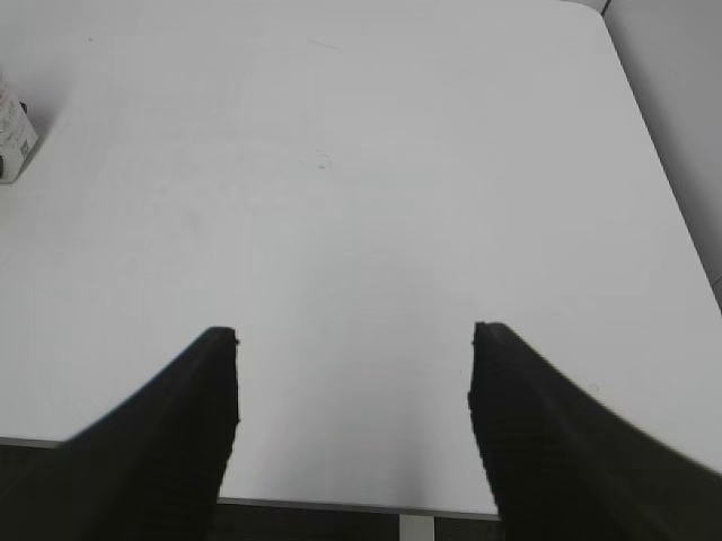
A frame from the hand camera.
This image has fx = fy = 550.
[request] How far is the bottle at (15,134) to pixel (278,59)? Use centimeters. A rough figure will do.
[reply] 25 cm
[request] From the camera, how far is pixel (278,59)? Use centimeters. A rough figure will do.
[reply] 55 cm
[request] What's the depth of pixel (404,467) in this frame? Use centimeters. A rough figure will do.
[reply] 34 cm
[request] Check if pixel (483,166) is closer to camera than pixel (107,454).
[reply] No
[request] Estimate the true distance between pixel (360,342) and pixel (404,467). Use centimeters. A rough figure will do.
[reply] 9 cm
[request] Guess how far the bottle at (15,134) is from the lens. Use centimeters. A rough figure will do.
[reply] 42 cm
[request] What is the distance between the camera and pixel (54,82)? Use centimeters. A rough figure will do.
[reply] 49 cm
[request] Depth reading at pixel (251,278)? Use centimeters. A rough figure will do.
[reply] 40 cm
